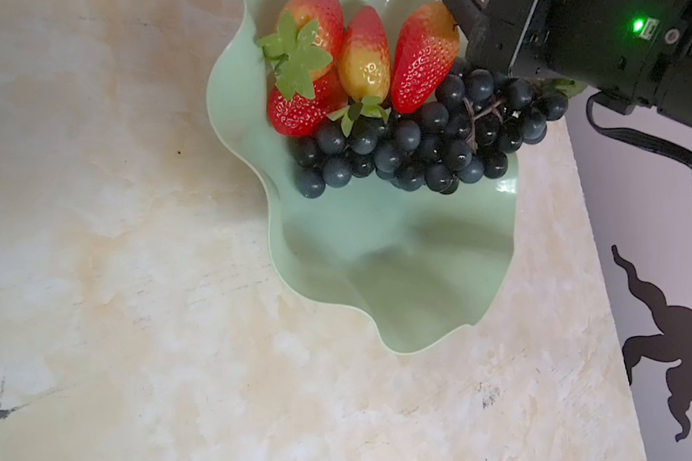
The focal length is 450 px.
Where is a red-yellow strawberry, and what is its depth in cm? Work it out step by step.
Pixel: (364, 53)
Opposite edges: (360, 10), (364, 97)
Size in the image = √((364 − 360)² + (97 − 10)²) = 87 px
Actual size ≈ 5.2 cm
Distance from the camera = focal length × actual size ÷ size in the image = 450 × 5.2 ÷ 87 = 26.9 cm
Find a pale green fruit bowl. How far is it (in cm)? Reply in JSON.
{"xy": [408, 256], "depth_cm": 32.5}
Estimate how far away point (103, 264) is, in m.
0.22
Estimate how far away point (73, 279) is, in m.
0.21
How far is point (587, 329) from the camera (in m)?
0.50
